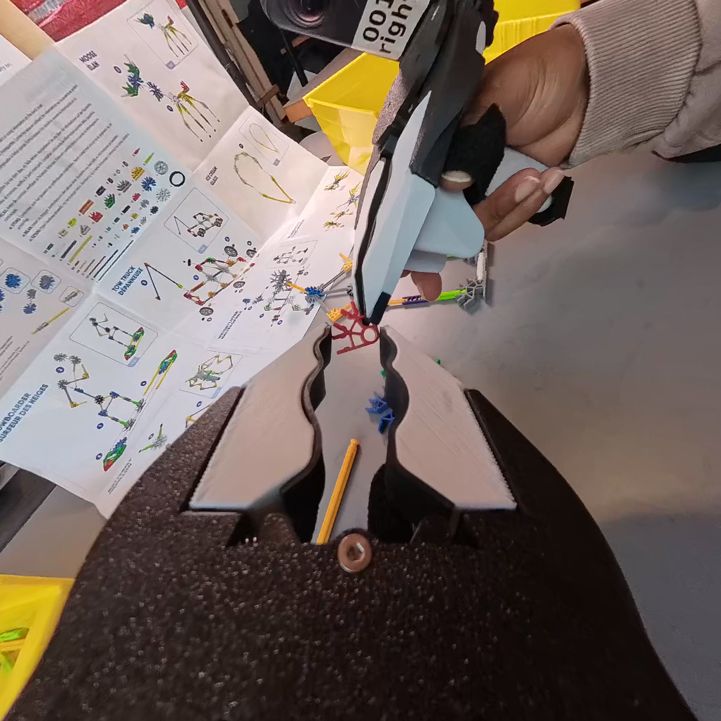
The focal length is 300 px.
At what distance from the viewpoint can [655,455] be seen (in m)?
0.144

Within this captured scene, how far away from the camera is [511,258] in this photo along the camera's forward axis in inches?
9.84

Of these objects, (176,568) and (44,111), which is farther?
(44,111)

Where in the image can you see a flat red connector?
(353, 333)

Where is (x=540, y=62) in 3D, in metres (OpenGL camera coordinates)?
(0.087, 0.143, -0.146)

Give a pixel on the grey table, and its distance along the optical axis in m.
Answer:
(585, 351), 0.184 m

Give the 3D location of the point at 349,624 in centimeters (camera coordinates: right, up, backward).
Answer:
(-0.1, -3.8, -4.4)

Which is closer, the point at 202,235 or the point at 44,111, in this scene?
the point at 44,111

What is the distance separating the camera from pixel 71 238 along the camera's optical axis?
12.59 inches

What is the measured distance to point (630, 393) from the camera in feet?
0.532

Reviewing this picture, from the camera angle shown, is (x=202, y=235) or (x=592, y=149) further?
(x=202, y=235)

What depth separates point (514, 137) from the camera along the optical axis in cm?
16.1

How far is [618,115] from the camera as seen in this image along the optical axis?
16.6 centimetres

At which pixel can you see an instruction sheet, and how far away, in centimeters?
(117, 234), 35.2 centimeters

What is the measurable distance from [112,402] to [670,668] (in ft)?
1.506

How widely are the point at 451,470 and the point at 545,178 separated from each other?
0.566 feet

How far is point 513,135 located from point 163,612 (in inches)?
8.80

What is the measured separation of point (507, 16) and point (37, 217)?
0.531 metres

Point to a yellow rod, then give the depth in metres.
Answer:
[337,491], 0.192 metres

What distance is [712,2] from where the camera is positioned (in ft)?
0.472

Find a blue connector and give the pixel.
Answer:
(380, 409)

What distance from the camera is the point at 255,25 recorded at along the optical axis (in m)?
2.463
